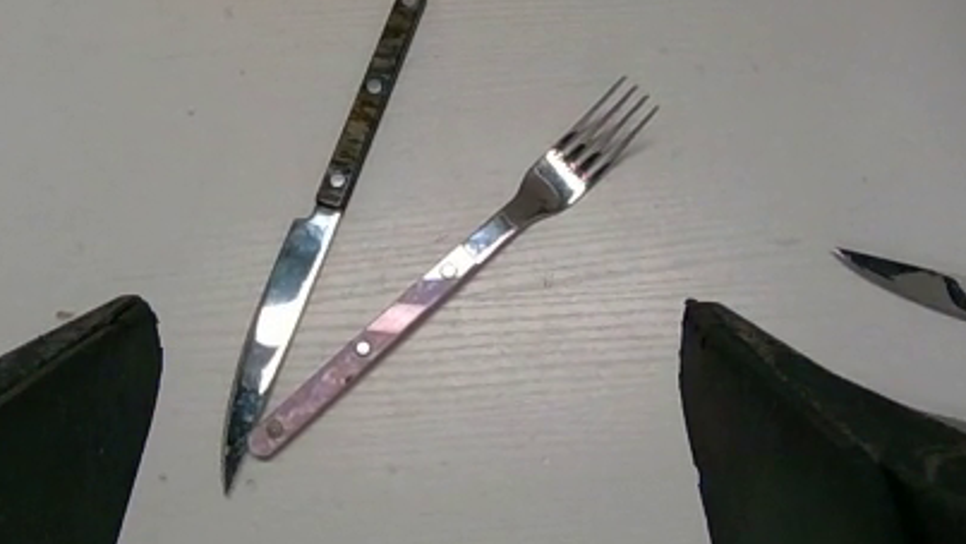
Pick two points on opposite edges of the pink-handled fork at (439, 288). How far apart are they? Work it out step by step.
Real span ~ 22.3 cm
Opposite edges: (260, 459), (646, 94)
Span in pixels = sqrt((646 - 260)**2 + (459 - 94)**2) = 531 px
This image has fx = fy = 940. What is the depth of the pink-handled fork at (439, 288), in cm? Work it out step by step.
Depth = focal length * real span / span in pixels = 940 * 22.3 / 531 = 39.5 cm
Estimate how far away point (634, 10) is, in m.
0.434
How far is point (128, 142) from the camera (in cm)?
41.2
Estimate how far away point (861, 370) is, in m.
0.378
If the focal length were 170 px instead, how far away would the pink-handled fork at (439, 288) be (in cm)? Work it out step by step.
Depth = focal length * real span / span in pixels = 170 * 22.3 / 531 = 7.1 cm
